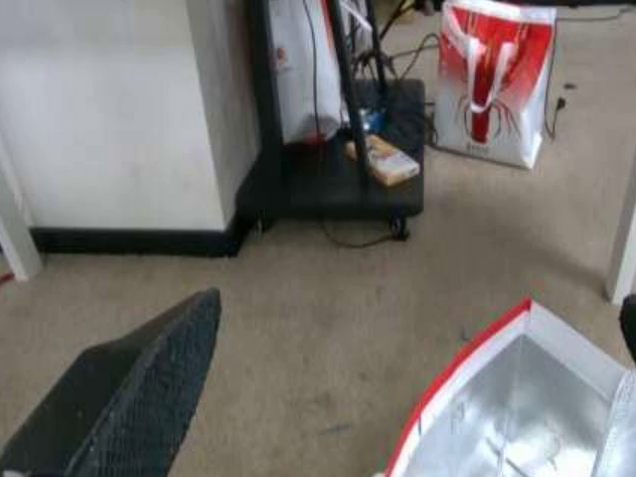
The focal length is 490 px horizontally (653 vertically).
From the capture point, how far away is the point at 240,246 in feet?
3.573

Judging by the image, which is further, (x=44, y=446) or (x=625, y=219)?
(x=625, y=219)

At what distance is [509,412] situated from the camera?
0.450 meters

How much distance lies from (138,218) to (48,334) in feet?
0.784

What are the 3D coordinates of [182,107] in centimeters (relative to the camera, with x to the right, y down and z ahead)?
(-24.6, -18.1, 95.9)

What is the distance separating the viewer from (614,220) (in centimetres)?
104.2

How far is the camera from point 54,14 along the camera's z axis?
932 millimetres

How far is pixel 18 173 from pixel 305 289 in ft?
2.027

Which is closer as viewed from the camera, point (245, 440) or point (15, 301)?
point (245, 440)

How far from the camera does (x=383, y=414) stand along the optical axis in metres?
0.725

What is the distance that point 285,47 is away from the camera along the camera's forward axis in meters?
1.087

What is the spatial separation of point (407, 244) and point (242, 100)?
0.434 meters

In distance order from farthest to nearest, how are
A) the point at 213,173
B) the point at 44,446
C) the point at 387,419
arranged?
the point at 213,173 → the point at 387,419 → the point at 44,446

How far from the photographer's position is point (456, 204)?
1.146 meters

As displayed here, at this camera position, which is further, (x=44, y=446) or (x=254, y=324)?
(x=254, y=324)

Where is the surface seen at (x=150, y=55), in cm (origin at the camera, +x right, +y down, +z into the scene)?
(-29.3, -24.2, 92.9)

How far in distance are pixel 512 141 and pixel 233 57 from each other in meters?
0.705

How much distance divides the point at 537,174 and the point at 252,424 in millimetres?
894

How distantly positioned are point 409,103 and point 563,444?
1073 millimetres

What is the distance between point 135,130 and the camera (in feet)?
3.268

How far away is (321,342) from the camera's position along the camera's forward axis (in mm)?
854

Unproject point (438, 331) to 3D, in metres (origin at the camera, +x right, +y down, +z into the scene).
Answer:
(0.216, 0.124, 0.845)

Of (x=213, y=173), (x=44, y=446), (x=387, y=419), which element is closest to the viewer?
(x=44, y=446)
